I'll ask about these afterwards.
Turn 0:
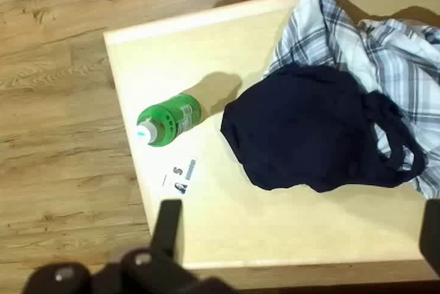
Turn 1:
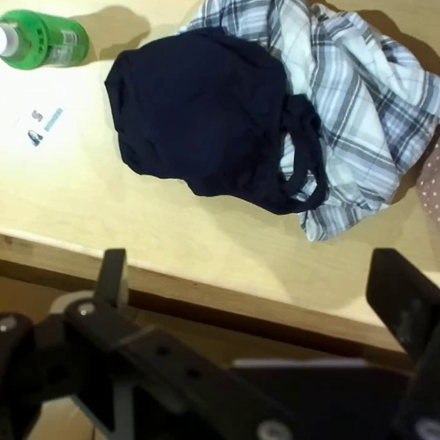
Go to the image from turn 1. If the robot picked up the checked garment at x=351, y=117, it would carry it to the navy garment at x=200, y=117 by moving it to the left in the frame.
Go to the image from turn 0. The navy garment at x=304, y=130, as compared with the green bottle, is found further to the right in the image.
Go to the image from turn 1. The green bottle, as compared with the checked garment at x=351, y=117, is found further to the left in the image.
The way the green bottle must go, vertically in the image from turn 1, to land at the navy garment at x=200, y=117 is down.
